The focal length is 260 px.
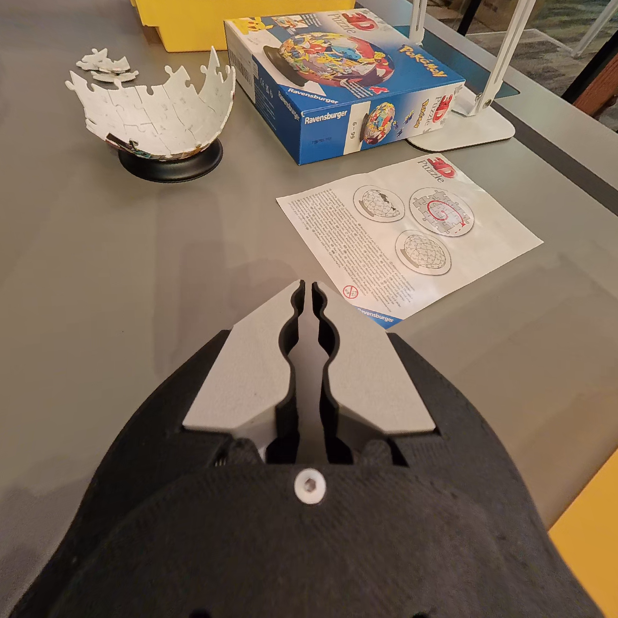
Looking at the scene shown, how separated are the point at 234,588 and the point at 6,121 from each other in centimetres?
39.9

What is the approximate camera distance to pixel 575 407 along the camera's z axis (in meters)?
0.17

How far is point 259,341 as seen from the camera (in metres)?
0.09

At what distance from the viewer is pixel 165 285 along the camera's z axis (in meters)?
0.18

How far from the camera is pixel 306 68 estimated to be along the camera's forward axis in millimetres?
253

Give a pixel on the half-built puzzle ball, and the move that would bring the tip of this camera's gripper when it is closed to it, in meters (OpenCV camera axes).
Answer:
[151,114], offset (-0.149, -0.168, 0.092)

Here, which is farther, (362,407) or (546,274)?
(546,274)

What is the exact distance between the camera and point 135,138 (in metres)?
0.23

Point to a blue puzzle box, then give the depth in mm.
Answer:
(335, 83), 244 mm

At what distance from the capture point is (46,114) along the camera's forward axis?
252 mm

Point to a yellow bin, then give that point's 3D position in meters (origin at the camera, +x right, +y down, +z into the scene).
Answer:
(200, 27), at (-0.139, -0.360, 0.331)

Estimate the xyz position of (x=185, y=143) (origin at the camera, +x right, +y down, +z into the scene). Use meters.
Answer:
(-0.117, -0.157, 0.245)

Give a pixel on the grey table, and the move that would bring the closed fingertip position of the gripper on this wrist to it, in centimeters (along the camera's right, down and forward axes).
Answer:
(100, 266), offset (-14.8, -1.5, 3.1)

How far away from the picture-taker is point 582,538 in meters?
0.14

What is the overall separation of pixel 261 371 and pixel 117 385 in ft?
0.40

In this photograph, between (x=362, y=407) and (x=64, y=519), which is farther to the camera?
(x=64, y=519)

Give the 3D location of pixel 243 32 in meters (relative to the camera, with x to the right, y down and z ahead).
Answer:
(-0.069, -0.292, 0.274)

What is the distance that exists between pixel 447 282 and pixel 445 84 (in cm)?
21.3

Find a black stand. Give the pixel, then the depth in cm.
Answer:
(170, 163), 22.3 cm

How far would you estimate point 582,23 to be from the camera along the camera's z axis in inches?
123.00

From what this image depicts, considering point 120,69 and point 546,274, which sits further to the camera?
point 120,69

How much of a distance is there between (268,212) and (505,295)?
0.692 ft

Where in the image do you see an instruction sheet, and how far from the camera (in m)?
[408,240], 0.229 m
